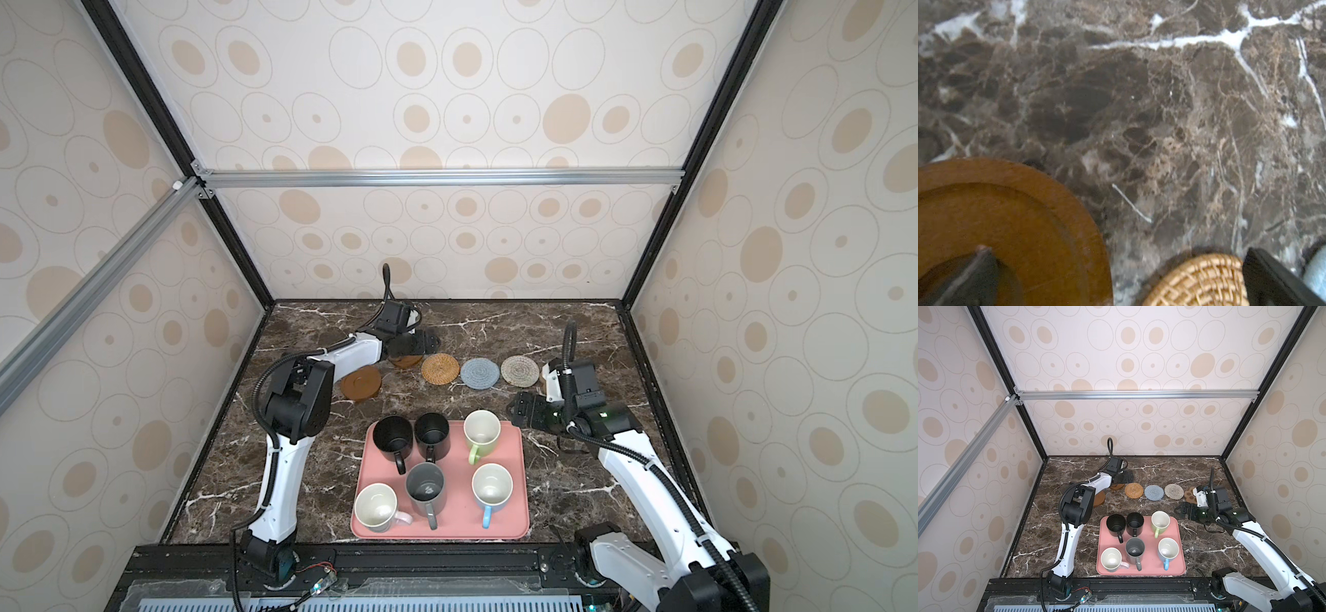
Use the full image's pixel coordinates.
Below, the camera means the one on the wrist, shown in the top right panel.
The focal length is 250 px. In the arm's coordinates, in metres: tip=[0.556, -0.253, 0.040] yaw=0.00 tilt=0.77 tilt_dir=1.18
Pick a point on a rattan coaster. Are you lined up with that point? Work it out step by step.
Rattan coaster: pixel (1192, 302)
Going straight down, the gripper lands at: (1106, 256)
Error right in the picture ≈ 0.045 m
Error up in the picture ≈ -0.023 m
Picture right, in the arm's axes = (cos(yaw), sin(yaw)) = (cos(0.00), sin(0.00)) = (1.000, 0.000)
Picture up, in the arm's axes = (-sin(yaw), cos(yaw)) = (0.000, 1.000)
Move = error right × picture right + error up × picture up = 0.045 × (1.000, 0.000) + (-0.023) × (0.000, 1.000) = (0.045, -0.023) m
Goal = tip + move = (0.556, -0.253) + (0.045, -0.023) = (0.601, -0.276) m
Distance to move = √(0.045² + (-0.023)²) = 0.051 m
Lined up (within 0.02 m)? 0.051 ≥ 0.02, so no
